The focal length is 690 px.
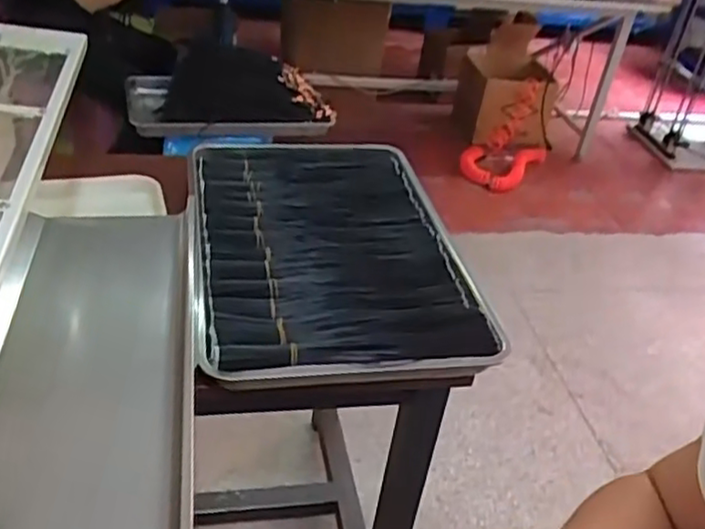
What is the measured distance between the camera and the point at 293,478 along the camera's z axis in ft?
5.495

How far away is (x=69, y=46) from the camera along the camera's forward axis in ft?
3.287

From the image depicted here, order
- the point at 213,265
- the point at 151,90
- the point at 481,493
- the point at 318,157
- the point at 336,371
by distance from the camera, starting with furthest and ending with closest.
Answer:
the point at 151,90 > the point at 481,493 > the point at 318,157 > the point at 213,265 > the point at 336,371

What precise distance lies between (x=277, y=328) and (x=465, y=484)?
0.971 meters

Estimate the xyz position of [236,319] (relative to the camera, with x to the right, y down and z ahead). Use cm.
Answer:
(-14.5, 6.9, 86.8)

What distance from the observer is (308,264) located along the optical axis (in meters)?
0.997

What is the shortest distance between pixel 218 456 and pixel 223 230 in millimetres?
741

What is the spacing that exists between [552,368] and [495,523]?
610 mm

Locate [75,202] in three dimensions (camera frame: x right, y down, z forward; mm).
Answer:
(-452, -100, 1120)

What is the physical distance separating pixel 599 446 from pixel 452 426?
15.61 inches

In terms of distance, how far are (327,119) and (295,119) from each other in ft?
0.346

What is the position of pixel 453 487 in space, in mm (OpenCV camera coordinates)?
(237, 523, 1635)

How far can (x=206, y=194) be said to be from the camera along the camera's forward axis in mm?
1096

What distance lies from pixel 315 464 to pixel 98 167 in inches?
35.23

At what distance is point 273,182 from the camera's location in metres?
1.162

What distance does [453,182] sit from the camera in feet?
9.264

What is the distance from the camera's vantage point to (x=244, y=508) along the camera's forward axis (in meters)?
1.437

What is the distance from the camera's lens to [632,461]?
5.859ft

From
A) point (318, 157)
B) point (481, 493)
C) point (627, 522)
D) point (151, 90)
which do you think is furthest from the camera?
point (151, 90)

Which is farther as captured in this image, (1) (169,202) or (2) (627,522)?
(1) (169,202)

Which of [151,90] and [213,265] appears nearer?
[213,265]

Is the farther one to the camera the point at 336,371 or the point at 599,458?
the point at 599,458

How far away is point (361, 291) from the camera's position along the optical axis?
96.0 cm
